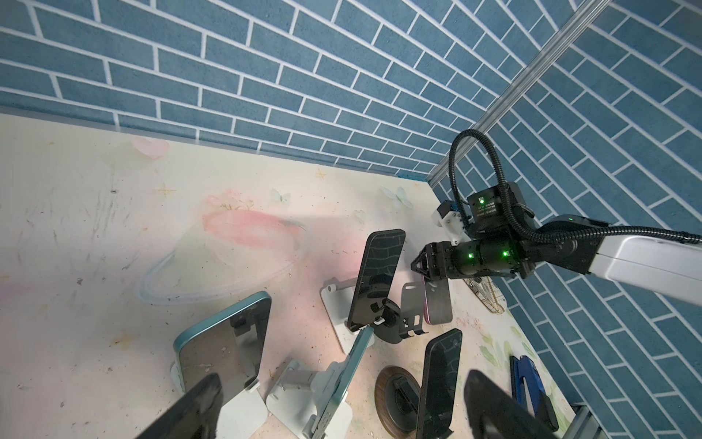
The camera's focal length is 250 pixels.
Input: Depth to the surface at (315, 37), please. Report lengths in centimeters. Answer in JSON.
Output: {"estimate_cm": 43.6}
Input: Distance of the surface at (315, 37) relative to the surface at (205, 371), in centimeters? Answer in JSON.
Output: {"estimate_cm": 50.0}
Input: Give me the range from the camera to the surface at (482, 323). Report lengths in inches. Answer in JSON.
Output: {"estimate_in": 23.9}
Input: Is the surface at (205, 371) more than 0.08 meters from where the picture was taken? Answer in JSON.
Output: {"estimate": true}
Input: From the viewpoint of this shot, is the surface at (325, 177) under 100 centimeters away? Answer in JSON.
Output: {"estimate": true}
